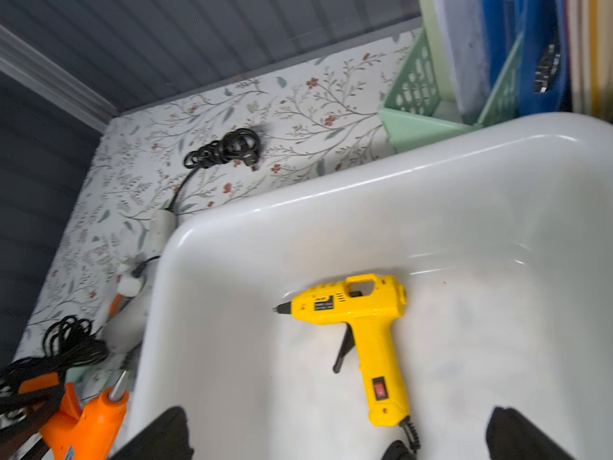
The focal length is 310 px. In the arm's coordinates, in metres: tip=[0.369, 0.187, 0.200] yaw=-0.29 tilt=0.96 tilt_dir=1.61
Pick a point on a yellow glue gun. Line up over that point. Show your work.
Yellow glue gun: pixel (361, 320)
Where the gripper would land: (442, 408)
Gap right in the picture ≈ -0.055 m
Gap up in the picture ≈ 0.063 m
Picture right, in the arm's axes = (cos(yaw), sin(yaw)) = (cos(-0.29), sin(-0.29)) = (0.958, -0.286)
Picture up, in the arm's axes = (-sin(yaw), cos(yaw)) = (0.286, 0.958)
Move = gap right × picture right + gap up × picture up = -0.055 × (0.958, -0.286) + 0.063 × (0.286, 0.958) = (-0.035, 0.076) m
Target = tip + move = (0.369, 0.187) + (-0.035, 0.076) = (0.334, 0.263) m
Length of the move = √((-0.035)² + 0.076²) = 0.084 m
Lined up before moving (within 0.02 m)? 0.084 ≥ 0.02, so no
